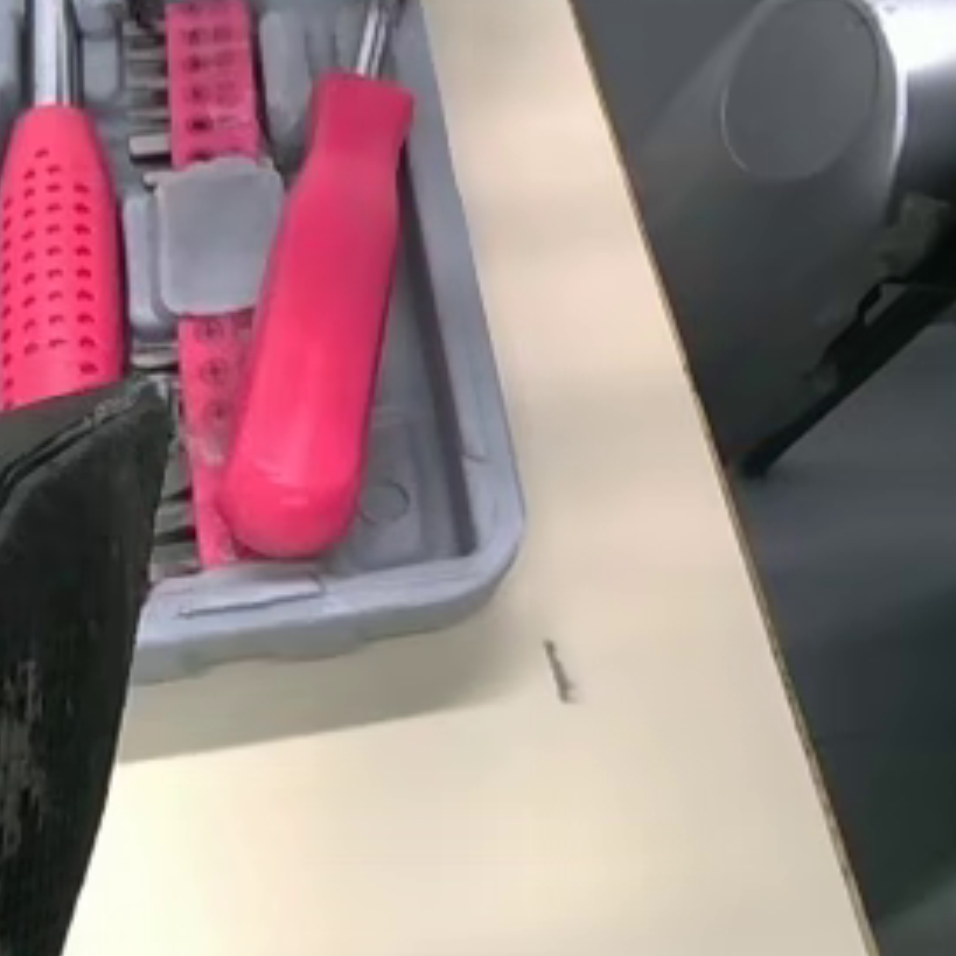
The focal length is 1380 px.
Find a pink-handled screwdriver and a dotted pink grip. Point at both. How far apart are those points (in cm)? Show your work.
Pink-handled screwdriver: at (323, 316), depth: about 21.7 cm
Dotted pink grip: at (204, 29), depth: about 26.7 cm
Offset in the image plane: about 6.3 cm
Depth offset = 26.7 - 21.7 = 5.0 cm
Total distance = sqrt(offset in the image plane^2 + depth offset^2) = sqrt(6.3^2 + 5.0^2) = 8.0 cm
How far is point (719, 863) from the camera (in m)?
0.204
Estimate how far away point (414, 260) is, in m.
0.245
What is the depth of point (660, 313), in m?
0.259
